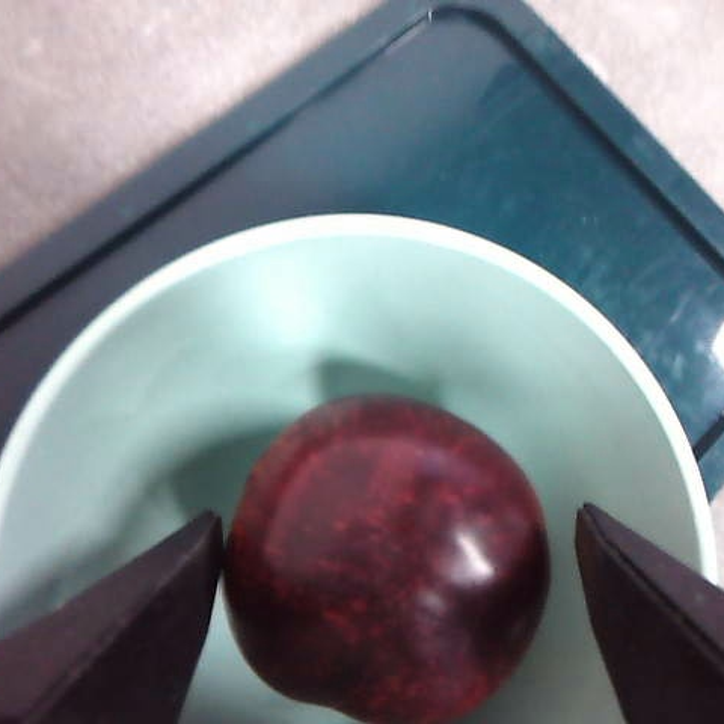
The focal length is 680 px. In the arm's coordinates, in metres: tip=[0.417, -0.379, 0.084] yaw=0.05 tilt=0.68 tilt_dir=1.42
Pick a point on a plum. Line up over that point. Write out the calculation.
Plum: at (388, 551)
Where the gripper would land: (407, 527)
Gap right in the picture ≈ -0.006 m
Gap up in the picture ≈ -0.005 m
Picture right, in the arm's axes = (cos(yaw), sin(yaw)) = (cos(0.05), sin(0.05)) = (0.999, 0.050)
Picture up, in the arm's axes = (-sin(yaw), cos(yaw)) = (-0.050, 0.999)
Move = gap right × picture right + gap up × picture up = -0.006 × (0.999, 0.050) + (-0.005) × (-0.050, 0.999) = (-0.006, -0.005) m
Target = tip + move = (0.417, -0.379) + (-0.006, -0.005) = (0.411, -0.384) m
Length of the move = √((-0.006)² + (-0.005)²) = 0.008 m
Lined up already (within 0.02 m)? 0.008 < 0.02, so yes
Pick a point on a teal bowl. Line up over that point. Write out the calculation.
Teal bowl: at (121, 392)
Where the gripper would land: (407, 527)
Gap right in the picture ≈ -0.052 m
Gap up in the picture ≈ 0.024 m
Picture right, in the arm's axes = (cos(yaw), sin(yaw)) = (cos(0.05), sin(0.05)) = (0.999, 0.050)
Picture up, in the arm's axes = (-sin(yaw), cos(yaw)) = (-0.050, 0.999)
Move = gap right × picture right + gap up × picture up = -0.052 × (0.999, 0.050) + 0.024 × (-0.050, 0.999) = (-0.053, 0.021) m
Target = tip + move = (0.417, -0.379) + (-0.053, 0.021) = (0.364, -0.358) m
Length of the move = √((-0.053)² + 0.021²) = 0.057 m
Lined up already (within 0.02 m)? 0.057 ≥ 0.02, so no
